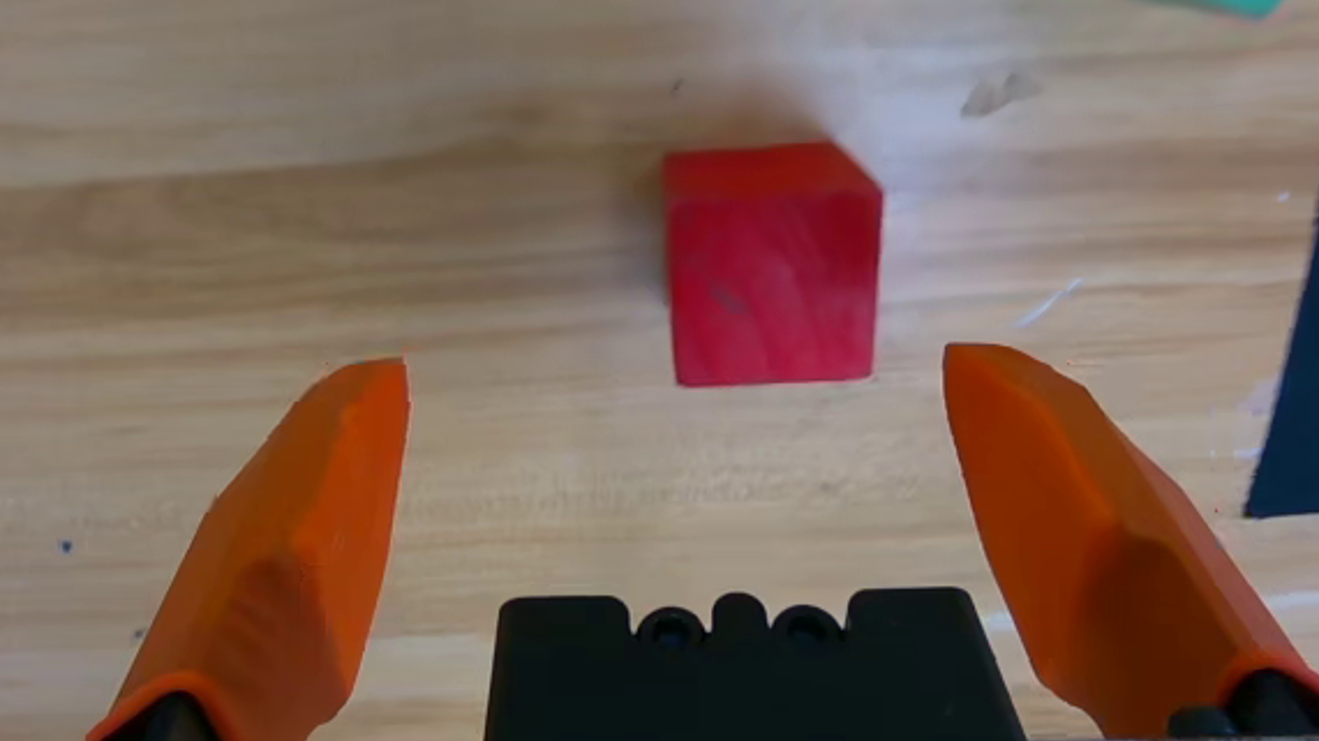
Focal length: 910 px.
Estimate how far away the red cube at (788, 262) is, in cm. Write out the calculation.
True size ≈ 3.9 cm
Edges: (668, 268), (878, 258)
Size in the image = √((878 - 668)² + (268 - 258)²) = 210 px
Depth = focal length · true size / size in the image = 910 · 3.9 / 210 = 16.9 cm
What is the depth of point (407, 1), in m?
0.194
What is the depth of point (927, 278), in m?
0.218
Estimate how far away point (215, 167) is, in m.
0.209
